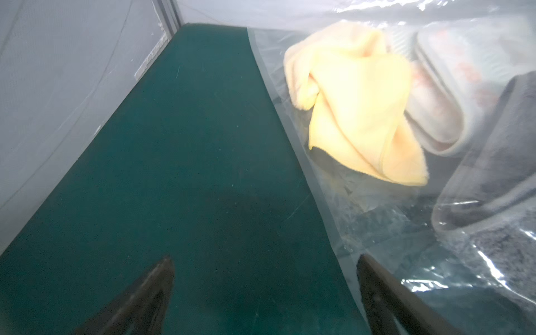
[request] What is the vertical displacement of the towel at pixel 345,77 from the gripper axis in the gripper's own frame?
[reply] up: 0.075 meters
[request] Estimate the left/right move needed to align the gripper with the towel at pixel 345,77.
[reply] right: 0.085 meters
